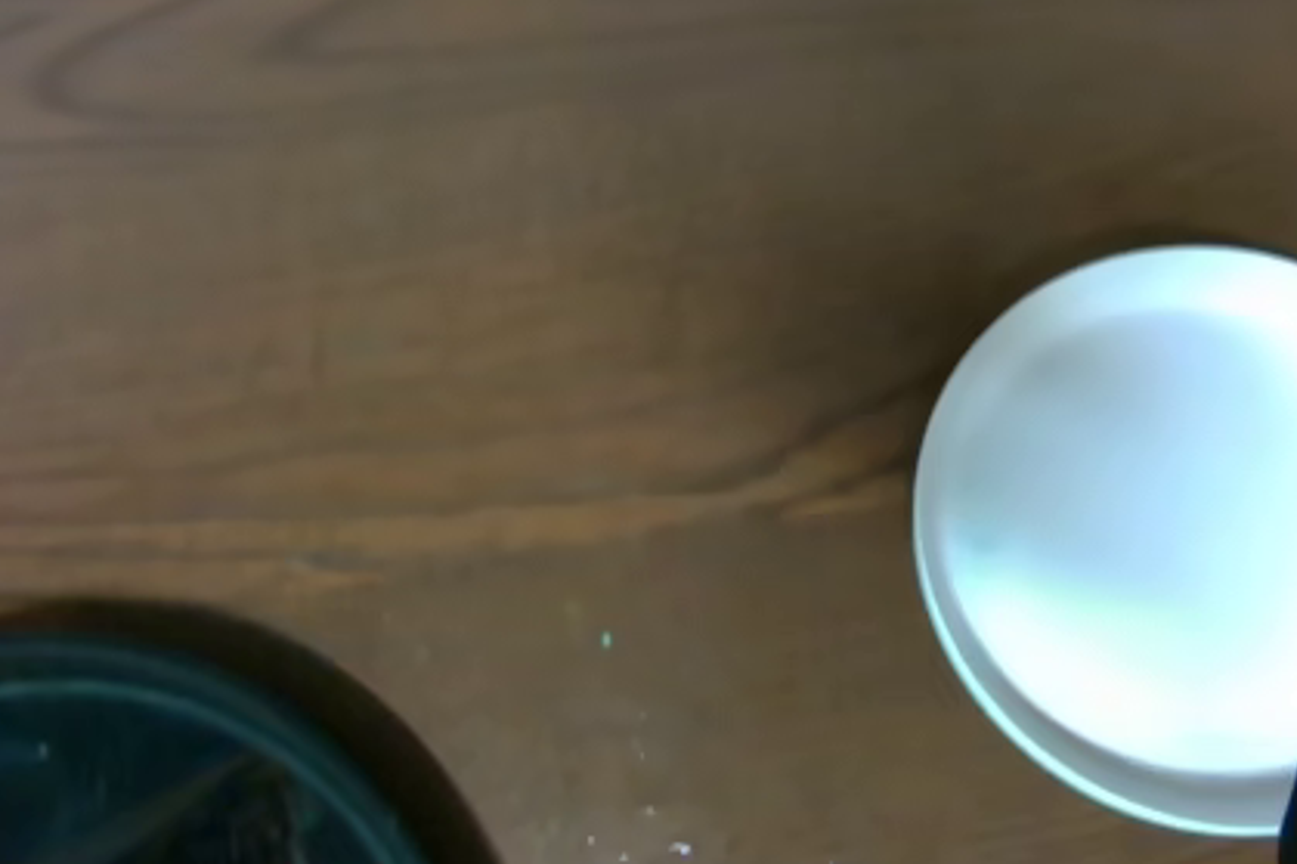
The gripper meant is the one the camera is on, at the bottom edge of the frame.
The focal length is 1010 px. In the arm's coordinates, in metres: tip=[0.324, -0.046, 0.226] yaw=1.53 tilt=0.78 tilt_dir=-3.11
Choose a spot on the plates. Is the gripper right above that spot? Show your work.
Plates: at (1214, 509)
Going straight down, the gripper lands at: (827, 841)
Offset right in the image ≈ 0.132 m
Offset up in the image ≈ 0.105 m
Image right, in the arm's axes = (cos(yaw), sin(yaw)) = (cos(1.53), sin(1.53)) = (0.041, 0.999)
Image up, in the arm's axes = (-sin(yaw), cos(yaw)) = (-0.999, 0.041)
Move = offset right × image right + offset up × image up = 0.132 × (0.041, 0.999) + 0.105 × (-0.999, 0.041) = (-0.099, 0.136) m
New position = tip + move = (0.324, -0.046) + (-0.099, 0.136) = (0.225, 0.090) m
Distance to move = √((-0.099)² + 0.136²) = 0.168 m
Lined up (within 0.02 m)? 0.168 ≥ 0.02, so no
